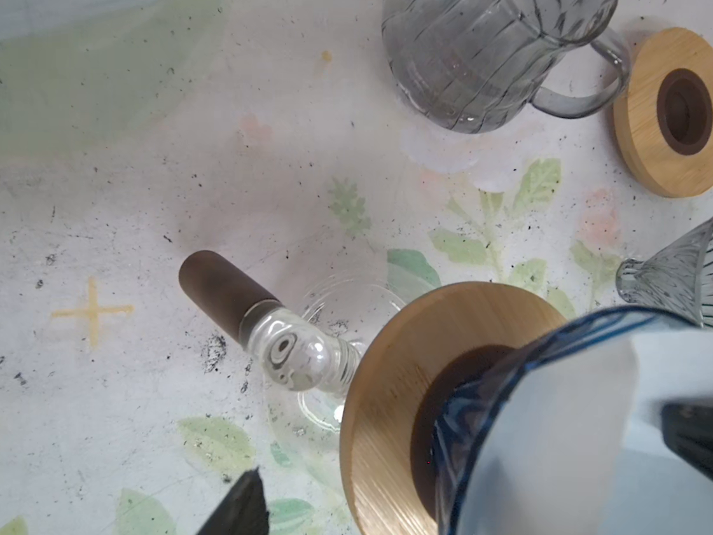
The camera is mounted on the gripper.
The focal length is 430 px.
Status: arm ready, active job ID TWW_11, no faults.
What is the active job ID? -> TWW_11
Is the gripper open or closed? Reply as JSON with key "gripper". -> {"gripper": "open"}
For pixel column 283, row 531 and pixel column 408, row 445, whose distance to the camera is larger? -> pixel column 283, row 531
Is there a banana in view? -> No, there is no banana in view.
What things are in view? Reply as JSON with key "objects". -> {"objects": ["grey glass jug with handle", "round wooden pieces with dark centres", "blue cone with white liner", "clear glass vessel with dark brown handle", "ribbed clear glass item", "leaf-patterned surface", "dark gripper fingers"]}
